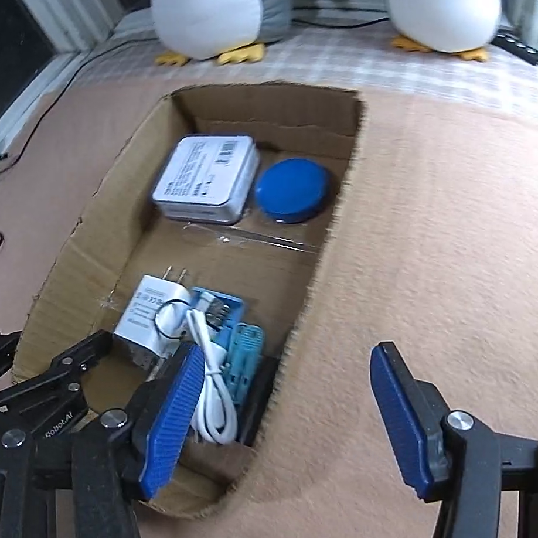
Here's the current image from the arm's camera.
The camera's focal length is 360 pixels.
[request] what is distance of the cardboard box near (262, 262) to the camera
(in inches) Just the number.
[reply] 9.6
[request] Width across the round blue lid near (292, 189), please. (in inches) Just the number.
[reply] 2.0
[request] Give the depth of the round blue lid near (292, 189) relative to the camera. (in inches) Just the number.
[reply] 9.6
